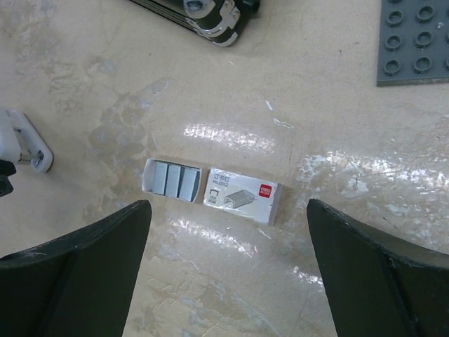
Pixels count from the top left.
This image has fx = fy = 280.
How far forward of the tool tip is the black case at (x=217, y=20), along the tool axis in m? Answer: ~0.129 m.
How far sideways must you move the gripper to be aligned with the black case in m? Answer: 0.008 m to the left.
